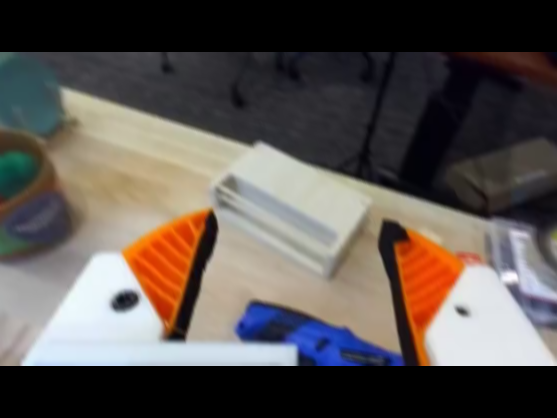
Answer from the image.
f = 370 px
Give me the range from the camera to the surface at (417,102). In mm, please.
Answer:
Close to 2243 millimeters.
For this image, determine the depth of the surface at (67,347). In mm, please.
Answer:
Close to 102 millimeters.
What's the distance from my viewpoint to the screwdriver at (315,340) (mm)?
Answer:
370 millimeters or so.
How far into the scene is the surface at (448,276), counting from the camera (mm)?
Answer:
Estimated at 142 millimeters.
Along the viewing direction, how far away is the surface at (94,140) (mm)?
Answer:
About 591 millimeters from the camera.
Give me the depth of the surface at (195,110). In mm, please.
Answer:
Looks like 2074 millimeters.
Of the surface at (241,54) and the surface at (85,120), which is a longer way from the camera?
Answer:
It would be the surface at (241,54).
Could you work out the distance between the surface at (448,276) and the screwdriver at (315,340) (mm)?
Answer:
I'd say 252 millimeters.
